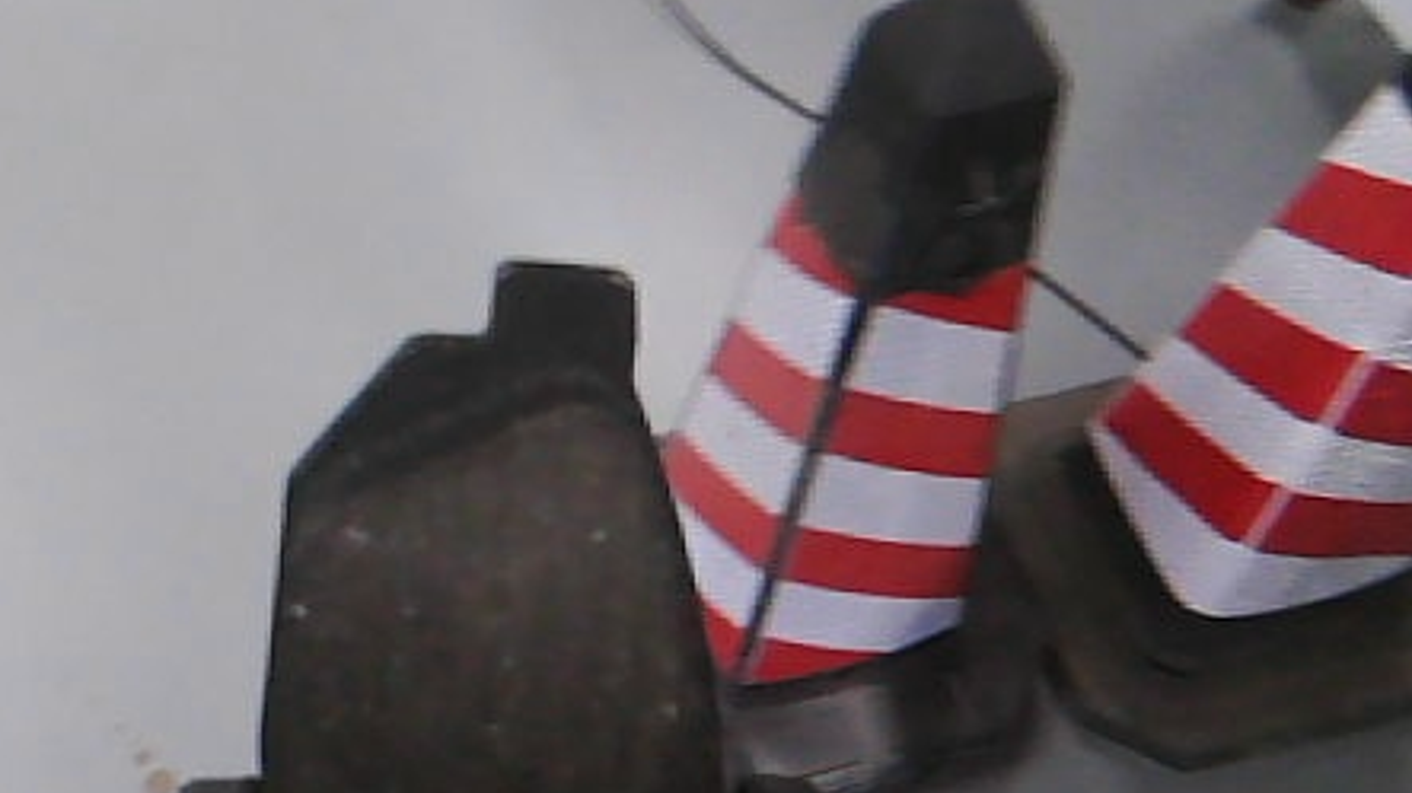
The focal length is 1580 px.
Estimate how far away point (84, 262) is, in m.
1.59
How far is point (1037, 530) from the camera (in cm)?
135.5
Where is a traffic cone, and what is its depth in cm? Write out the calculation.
Position in the image: (833, 441)
Edge pixels: (710, 366), (1012, 382)
Size in pixels = √((1012 − 710)² + (382 − 366)²) = 302 px
Real size ≈ 20.3 cm
Distance from the camera = focal length × real size / size in pixels = 1580 × 20.3 / 302 = 106.2 cm
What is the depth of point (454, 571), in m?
0.13
